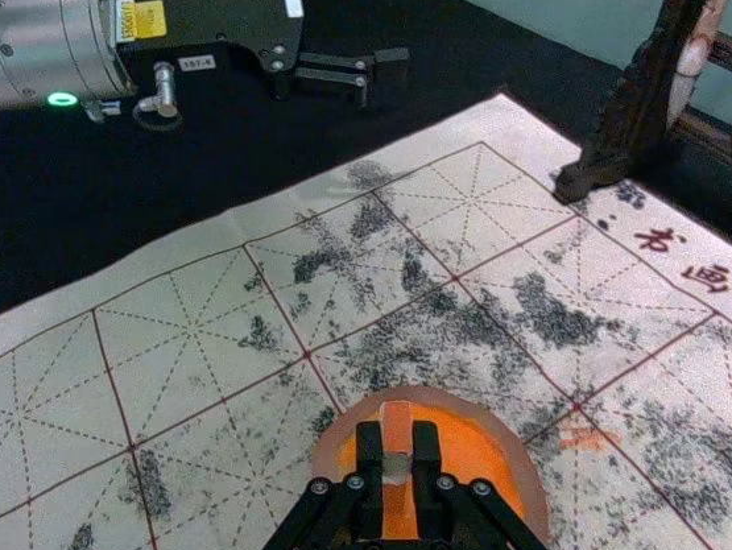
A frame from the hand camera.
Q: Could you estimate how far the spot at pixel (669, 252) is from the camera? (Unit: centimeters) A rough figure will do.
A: 30
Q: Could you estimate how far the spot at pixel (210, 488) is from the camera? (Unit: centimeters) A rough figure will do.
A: 24
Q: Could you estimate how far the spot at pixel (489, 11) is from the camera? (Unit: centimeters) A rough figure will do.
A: 53
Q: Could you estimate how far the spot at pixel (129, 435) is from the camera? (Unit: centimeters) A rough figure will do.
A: 26
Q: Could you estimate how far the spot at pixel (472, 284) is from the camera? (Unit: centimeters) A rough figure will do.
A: 30
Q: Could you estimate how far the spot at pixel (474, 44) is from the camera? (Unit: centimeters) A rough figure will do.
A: 49
